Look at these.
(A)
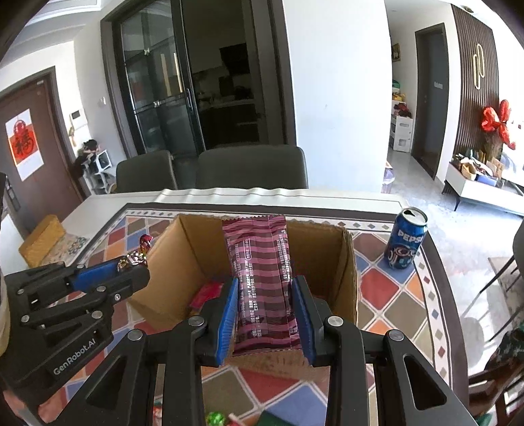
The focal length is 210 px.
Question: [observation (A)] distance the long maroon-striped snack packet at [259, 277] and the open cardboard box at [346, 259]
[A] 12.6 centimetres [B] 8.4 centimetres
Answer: [A]

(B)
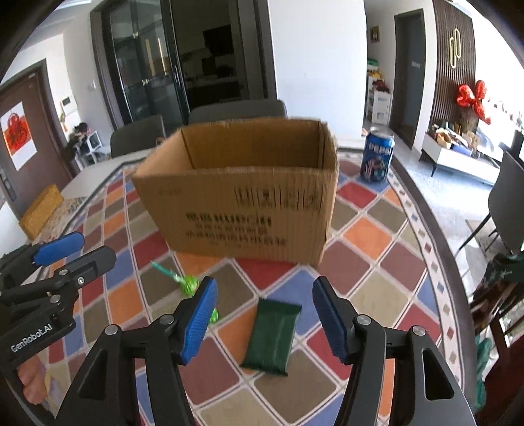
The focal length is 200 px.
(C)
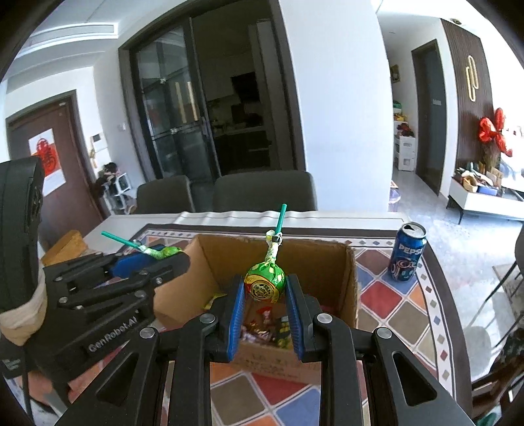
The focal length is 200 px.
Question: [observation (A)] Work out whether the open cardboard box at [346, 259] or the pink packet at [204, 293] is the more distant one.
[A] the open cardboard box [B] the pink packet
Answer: [B]

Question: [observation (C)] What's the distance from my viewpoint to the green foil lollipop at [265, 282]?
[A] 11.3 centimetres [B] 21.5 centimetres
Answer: [A]

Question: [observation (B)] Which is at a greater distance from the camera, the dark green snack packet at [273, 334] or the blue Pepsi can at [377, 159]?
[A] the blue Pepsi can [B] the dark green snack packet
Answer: [A]

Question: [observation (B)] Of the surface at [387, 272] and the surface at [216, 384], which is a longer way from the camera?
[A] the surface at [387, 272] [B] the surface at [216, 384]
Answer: [A]

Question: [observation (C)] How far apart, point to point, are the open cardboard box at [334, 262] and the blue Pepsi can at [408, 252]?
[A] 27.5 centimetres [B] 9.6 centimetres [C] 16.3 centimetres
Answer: [C]

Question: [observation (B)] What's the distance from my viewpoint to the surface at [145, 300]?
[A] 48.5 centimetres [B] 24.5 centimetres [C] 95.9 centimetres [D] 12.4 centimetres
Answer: [B]

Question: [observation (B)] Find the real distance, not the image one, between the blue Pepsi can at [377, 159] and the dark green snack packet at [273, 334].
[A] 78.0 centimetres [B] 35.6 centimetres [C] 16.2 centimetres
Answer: [B]

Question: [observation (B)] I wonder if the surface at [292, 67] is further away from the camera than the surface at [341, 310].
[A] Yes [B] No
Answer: [A]

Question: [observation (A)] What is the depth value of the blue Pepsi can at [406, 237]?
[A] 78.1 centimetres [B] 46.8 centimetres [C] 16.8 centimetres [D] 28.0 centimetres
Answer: [D]

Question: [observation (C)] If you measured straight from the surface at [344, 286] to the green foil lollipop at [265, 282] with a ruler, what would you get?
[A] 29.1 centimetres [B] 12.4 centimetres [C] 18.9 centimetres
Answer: [C]

